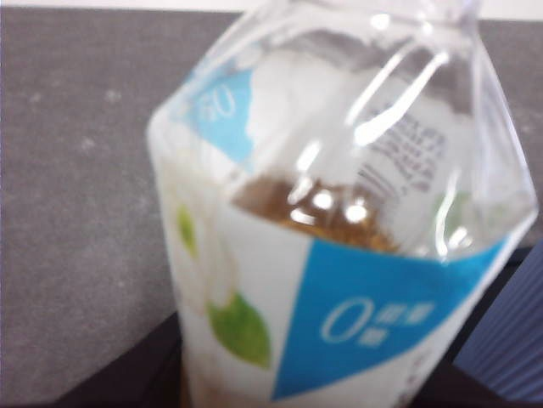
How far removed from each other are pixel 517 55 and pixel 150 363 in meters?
0.677

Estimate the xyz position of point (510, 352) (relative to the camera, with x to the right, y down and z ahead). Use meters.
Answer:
(0.092, 0.059, 0.153)

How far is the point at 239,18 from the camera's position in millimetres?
517

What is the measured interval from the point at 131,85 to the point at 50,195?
0.166m

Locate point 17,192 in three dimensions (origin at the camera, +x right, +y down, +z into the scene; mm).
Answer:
(-190, -9, 282)

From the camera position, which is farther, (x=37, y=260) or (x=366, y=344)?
(x=37, y=260)

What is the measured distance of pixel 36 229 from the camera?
0.858ft

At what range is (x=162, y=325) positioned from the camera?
9.6 cm

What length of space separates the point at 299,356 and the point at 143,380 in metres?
0.054

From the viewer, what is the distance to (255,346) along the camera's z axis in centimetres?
13.9

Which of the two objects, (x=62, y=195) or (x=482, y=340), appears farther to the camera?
(x=62, y=195)

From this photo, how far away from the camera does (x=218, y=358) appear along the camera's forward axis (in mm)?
106

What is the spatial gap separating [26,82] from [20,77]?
0.046ft

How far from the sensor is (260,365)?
10.1 cm

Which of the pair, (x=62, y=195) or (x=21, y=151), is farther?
(x=21, y=151)

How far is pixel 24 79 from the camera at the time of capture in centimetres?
38.6

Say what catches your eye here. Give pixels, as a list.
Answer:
- bottle (339, 256)

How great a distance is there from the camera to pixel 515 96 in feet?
1.598
